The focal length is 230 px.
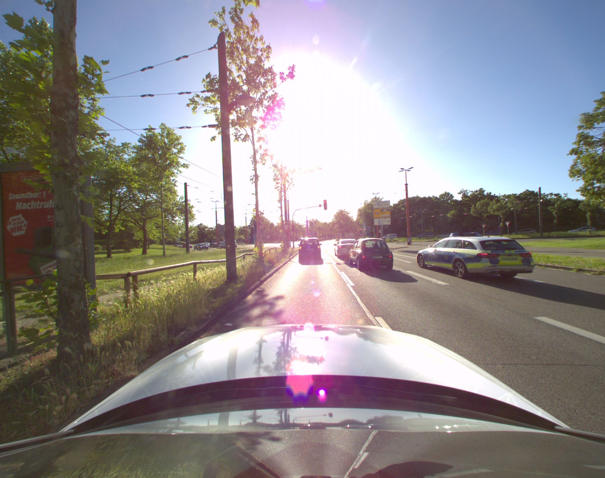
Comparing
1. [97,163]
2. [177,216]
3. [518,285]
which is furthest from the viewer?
[177,216]

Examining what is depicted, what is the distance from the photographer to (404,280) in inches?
316

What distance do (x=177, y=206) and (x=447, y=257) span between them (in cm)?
3788

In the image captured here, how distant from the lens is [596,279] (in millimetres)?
7242

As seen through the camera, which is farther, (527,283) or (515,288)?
(527,283)

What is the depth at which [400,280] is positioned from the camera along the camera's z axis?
8.05m

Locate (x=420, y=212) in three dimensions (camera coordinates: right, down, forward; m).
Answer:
(35.34, -7.72, 70.03)

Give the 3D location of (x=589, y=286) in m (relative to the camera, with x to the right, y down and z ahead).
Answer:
(7.97, 1.35, 6.38)

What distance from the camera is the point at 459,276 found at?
27.4ft

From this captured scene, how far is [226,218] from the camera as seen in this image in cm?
753

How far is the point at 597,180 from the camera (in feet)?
49.2

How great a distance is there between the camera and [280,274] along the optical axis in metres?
9.93

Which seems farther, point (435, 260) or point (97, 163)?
point (435, 260)

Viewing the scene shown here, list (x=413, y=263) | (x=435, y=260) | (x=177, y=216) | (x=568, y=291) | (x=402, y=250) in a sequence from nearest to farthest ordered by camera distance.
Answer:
(x=568, y=291)
(x=435, y=260)
(x=413, y=263)
(x=402, y=250)
(x=177, y=216)

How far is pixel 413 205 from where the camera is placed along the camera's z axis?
238ft

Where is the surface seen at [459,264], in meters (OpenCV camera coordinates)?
(5.54, 0.96, 8.21)

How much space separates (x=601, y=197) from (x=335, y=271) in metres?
19.7

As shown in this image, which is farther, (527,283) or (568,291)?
(527,283)

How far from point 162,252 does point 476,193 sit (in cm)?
8312

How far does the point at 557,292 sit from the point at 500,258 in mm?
1393

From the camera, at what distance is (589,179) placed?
15678 mm

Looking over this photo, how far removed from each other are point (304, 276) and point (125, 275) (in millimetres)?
5866

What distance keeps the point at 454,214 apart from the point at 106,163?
292 feet
